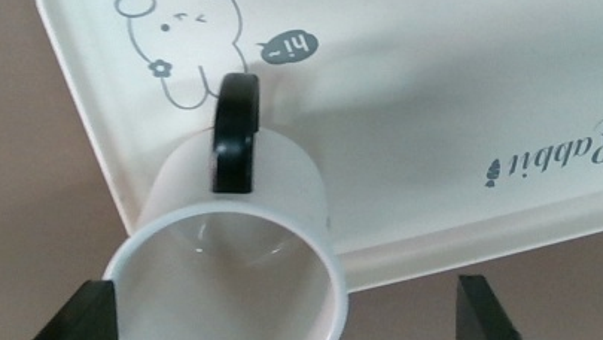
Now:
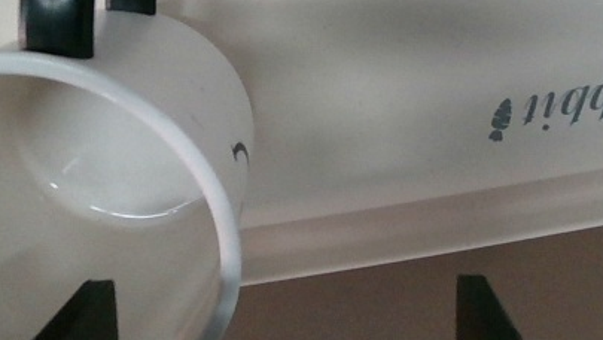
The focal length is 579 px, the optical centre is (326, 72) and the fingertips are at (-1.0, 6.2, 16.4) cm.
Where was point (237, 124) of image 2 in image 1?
[324, 204]
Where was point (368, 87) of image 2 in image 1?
[399, 159]
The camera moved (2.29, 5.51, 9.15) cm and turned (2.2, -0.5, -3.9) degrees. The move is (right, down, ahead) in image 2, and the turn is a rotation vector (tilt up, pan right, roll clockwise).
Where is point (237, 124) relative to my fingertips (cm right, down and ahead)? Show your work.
In image 1: (324, 204)
Lens distortion: small
With the camera's turn undone = (324, 204) rotated by (-2.2, 0.5, 3.9) degrees = (319, 227)
Shift in y = 227 - 124 = 103 px
Pixels from centre = 227 - 72 = 155 px
Depth = (focal length × move down - pixels from centre × move ahead) / shift = (579 × 5.51 - 155 × 9.15) / 103 = (3190.29 - 1418.25) / 103 = 1772.04 / 103 = 17.2 cm
Right of the camera = (x - centre x) × depth / focal length = (237 - 326) × 17.2 / 579 = -2.6 cm
Down from the camera = (y - centre y) × depth / focal length = (124 - 72) × 17.2 / 579 = 1.5 cm
Offset = (right, down, depth) - fingertips = (-2.6, 1.5, 17.2) - (-1.0, 6.2, 16.4) = (-1.6, -4.7, 0.8) cm
Between the fingers? no
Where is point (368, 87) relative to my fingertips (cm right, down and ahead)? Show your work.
In image 1: (399, 159)
Lens distortion: small
With the camera's turn undone = (399, 159) rotated by (-2.2, 0.5, 3.9) degrees = (398, 187)
Shift in y = 187 - 87 = 100 px
Pixels from centre = 187 - 72 = 115 px
Depth = (focal length × move down - pixels from centre × move ahead) / shift = (579 × 5.51 - 115 × 9.15) / 100 = (3190.29 - 1052.25) / 100 = 2138.04 / 100 = 21.4 cm
Right of the camera = (x - centre x) × depth / focal length = (368 - 326) × 21.4 / 579 = 1.6 cm
Down from the camera = (y - centre y) × depth / focal length = (87 - 72) × 21.4 / 579 = 0.6 cm
Offset = (right, down, depth) - fingertips = (1.6, 0.6, 21.4) - (-1.0, 6.2, 16.4) = (2.6, -5.6, 5.0) cm
Between the fingers? no
